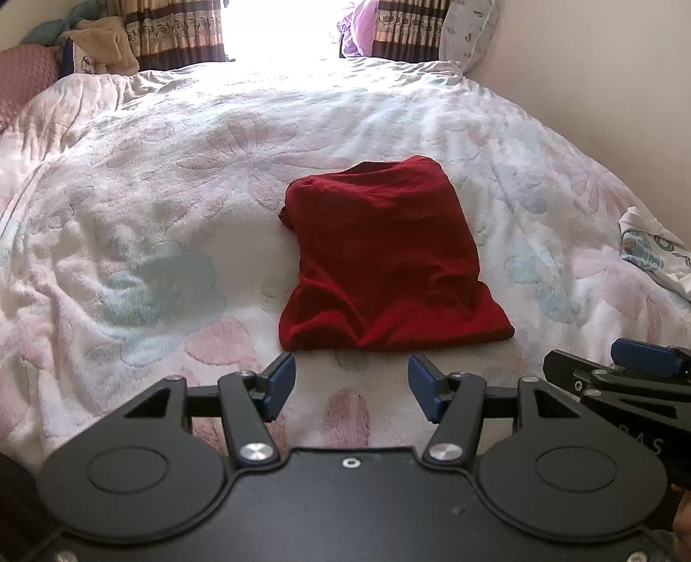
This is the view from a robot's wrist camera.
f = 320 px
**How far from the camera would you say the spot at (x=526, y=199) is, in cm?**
49.4 centimeters.

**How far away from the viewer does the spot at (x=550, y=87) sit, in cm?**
122.9 centimeters.

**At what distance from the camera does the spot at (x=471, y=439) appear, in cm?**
6.4 centimeters.

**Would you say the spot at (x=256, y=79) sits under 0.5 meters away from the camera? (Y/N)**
N.

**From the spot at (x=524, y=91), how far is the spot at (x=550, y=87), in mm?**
188 millimeters.

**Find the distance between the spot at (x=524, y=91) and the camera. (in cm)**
139.5 centimeters.

